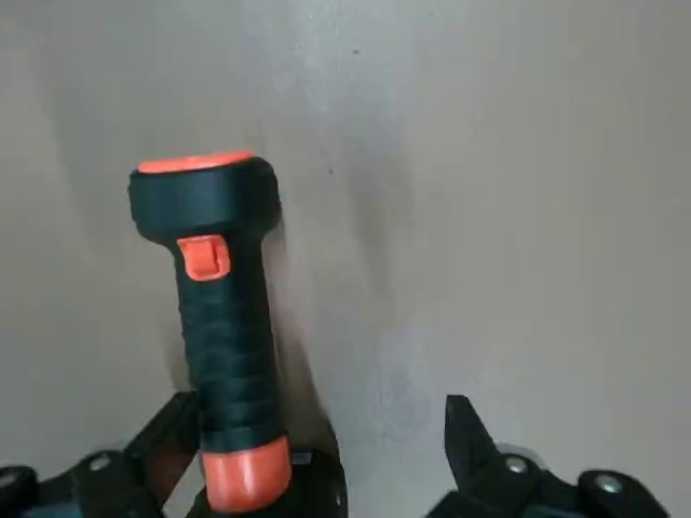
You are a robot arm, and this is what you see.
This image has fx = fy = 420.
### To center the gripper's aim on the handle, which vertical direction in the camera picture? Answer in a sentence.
The gripper, to aim squarely at the handle, must move in the image up.

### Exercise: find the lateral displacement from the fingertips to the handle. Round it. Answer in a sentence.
Seen from the wrist camera, the handle is offset from the fingertips by 4 cm left.

